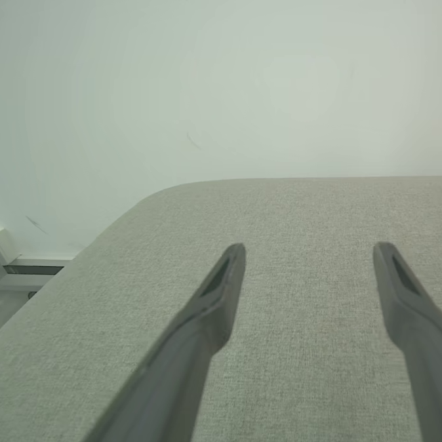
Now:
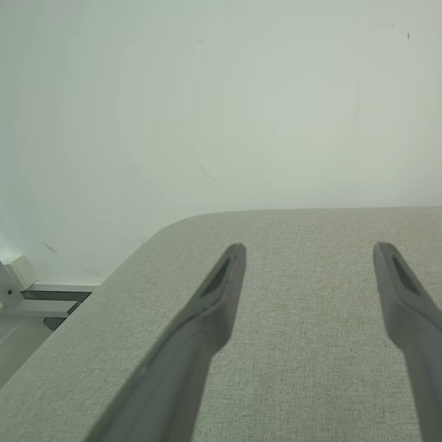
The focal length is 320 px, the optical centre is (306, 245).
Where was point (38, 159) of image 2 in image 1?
[15, 126]
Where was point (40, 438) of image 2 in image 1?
[9, 402]
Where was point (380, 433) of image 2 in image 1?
[369, 393]
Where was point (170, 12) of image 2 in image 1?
out of view
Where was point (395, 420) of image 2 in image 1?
[386, 381]
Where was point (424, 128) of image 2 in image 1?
[420, 95]
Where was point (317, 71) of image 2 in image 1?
[309, 31]
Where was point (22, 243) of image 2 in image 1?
[2, 215]
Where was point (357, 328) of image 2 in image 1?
[347, 290]
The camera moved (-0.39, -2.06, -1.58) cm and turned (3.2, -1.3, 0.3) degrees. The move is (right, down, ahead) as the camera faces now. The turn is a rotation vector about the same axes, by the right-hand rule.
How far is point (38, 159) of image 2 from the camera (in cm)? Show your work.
Match in image 1: (15, 126)
Lens distortion: too large to triangulate
Estimated depth ~ 70.5 cm
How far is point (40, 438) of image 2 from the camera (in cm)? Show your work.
Match in image 1: (9, 402)
Lens distortion: too large to triangulate
Estimated depth ~ 22.1 cm
